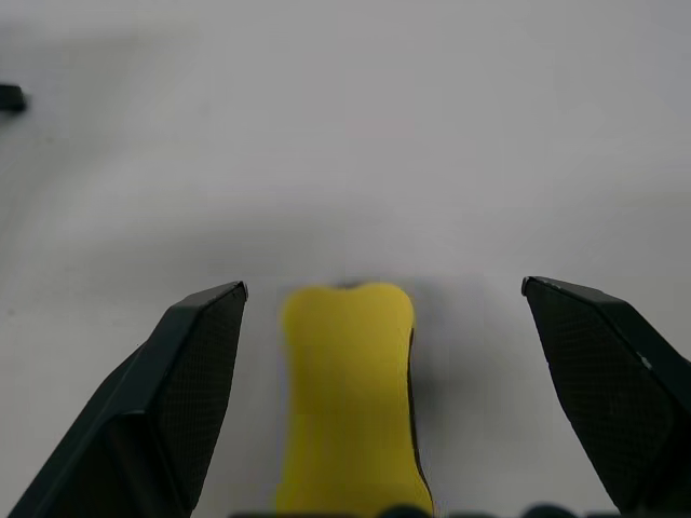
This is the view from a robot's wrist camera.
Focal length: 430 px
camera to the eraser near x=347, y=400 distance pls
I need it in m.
0.111 m
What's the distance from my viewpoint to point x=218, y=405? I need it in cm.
8.2 cm
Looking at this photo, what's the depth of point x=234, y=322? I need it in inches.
3.7 in
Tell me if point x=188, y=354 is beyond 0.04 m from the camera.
yes
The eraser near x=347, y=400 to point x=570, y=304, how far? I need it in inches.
2.3 in
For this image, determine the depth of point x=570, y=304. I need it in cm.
8.2 cm
